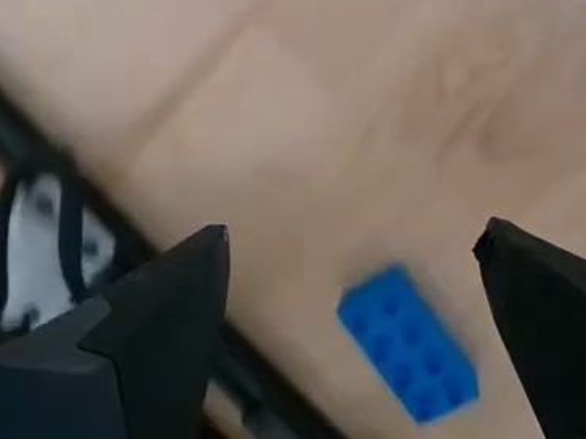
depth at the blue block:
0.223 m.
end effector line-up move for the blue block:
Right by 0.024 m, down by 0.086 m.
